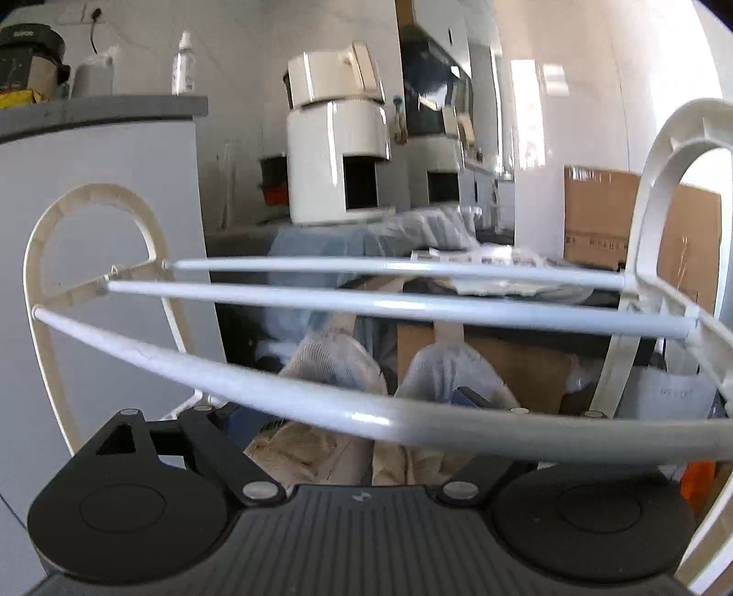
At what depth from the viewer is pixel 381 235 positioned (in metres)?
0.599

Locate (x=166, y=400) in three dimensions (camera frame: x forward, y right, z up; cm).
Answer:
(46.3, -31.7, -13.8)

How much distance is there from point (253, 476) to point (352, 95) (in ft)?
2.201

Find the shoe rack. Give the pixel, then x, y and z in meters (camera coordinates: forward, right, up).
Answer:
[367,303], at (0.144, 0.001, 0.004)

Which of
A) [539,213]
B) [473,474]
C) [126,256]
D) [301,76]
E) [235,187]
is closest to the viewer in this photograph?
[473,474]

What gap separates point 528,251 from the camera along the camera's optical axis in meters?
0.561

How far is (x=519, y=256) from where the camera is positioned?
52.5 cm

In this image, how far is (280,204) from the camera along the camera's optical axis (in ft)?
2.969

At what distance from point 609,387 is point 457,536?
0.209 meters

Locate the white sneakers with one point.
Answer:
[446,374]

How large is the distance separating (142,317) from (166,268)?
172 mm

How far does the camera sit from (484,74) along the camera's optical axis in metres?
2.281

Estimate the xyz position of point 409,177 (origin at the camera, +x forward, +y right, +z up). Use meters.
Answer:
(1.039, 0.147, 0.443)

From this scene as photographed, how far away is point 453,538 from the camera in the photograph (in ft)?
0.156

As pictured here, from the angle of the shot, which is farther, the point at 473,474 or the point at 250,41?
the point at 250,41

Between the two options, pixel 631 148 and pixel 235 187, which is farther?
pixel 235 187

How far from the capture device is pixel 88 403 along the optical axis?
348mm

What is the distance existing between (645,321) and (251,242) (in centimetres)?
71.3

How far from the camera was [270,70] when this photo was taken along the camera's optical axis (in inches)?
41.95
